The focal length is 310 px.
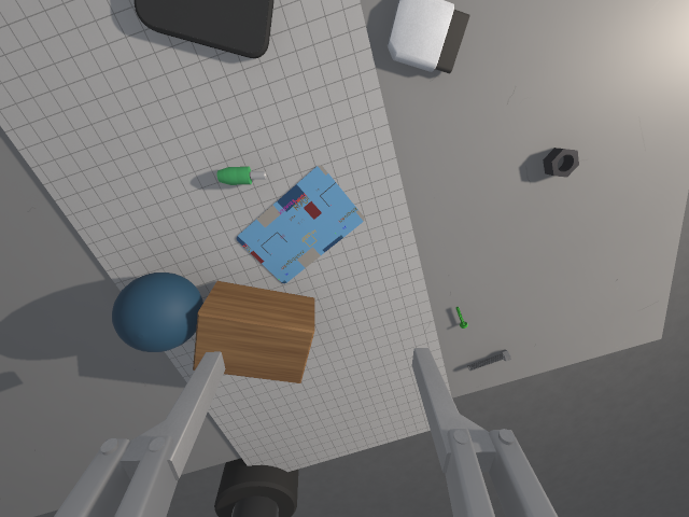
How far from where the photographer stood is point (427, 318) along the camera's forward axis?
28.3 centimetres

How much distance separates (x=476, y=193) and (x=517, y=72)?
0.083 meters

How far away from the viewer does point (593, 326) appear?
1.011ft

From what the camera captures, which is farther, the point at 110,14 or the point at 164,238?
the point at 164,238

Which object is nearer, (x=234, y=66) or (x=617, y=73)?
(x=234, y=66)

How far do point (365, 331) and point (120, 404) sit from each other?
0.803 ft

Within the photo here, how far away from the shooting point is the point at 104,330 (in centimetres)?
26.2

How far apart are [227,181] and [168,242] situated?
0.072 metres

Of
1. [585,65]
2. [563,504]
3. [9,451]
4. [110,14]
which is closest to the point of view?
[110,14]

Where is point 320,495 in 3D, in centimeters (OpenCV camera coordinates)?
(-12.4, 121.8, 159.2)

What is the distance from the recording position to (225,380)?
29.2 cm

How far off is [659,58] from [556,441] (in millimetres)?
1932

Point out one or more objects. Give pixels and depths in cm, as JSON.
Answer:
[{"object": "card", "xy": [301, 225], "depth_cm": 23.6}, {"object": "ball", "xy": [156, 311], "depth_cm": 19.9}, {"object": "nut", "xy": [566, 164], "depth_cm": 23.4}, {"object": "bolt", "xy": [462, 323], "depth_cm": 28.7}, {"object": "plug", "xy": [239, 176], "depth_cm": 20.7}, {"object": "block", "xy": [256, 331], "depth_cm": 21.5}]

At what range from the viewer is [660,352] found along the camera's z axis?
4.542 ft

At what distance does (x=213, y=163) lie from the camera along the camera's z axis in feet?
0.701

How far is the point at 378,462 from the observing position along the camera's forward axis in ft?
5.000

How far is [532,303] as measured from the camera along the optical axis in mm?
290

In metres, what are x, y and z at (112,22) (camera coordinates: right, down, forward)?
(-0.134, -0.136, 0.178)
